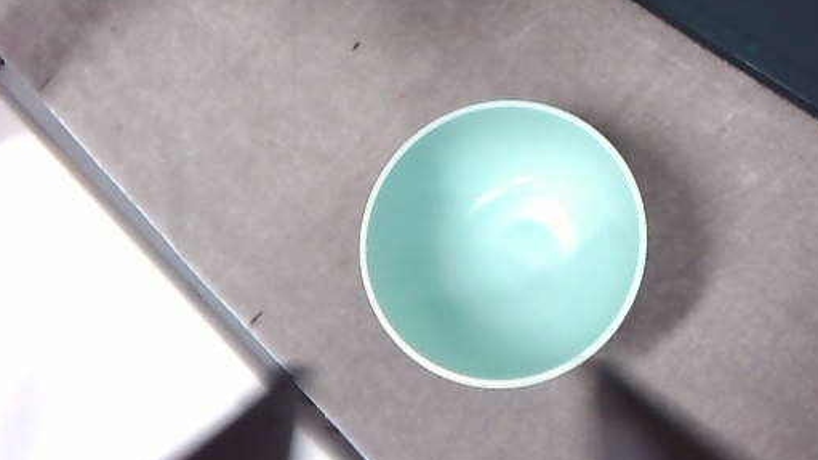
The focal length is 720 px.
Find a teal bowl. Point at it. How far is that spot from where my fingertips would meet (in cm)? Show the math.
Where the fingertips would meet: pixel (449, 384), depth ≈ 12.3 cm
Teal bowl: pixel (503, 236), depth ≈ 34.6 cm
Forward = object depth - fingertip depth = 34.6 - 12.3 = 22.3 cm
Right of the fingertips ≈ 2.8 cm
Down from the fingertips ≈ -1.7 cm
Straight-line distance = √(forward² + right² + down²) = √(22.3² + 2.8² + (-1.7)²) = 22.5 cm
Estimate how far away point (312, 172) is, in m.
0.391
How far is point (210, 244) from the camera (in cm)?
39.8
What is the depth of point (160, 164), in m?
0.420
